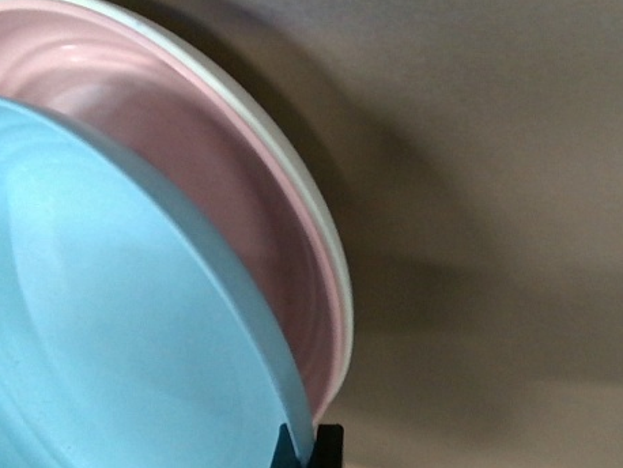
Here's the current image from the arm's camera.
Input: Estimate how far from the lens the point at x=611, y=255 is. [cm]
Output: 15 cm
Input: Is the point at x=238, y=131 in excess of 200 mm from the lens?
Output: No
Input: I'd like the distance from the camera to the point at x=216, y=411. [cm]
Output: 19 cm
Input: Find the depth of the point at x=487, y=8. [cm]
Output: 13 cm
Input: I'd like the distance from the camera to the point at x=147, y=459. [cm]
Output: 21 cm
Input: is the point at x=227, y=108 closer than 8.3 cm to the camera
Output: No
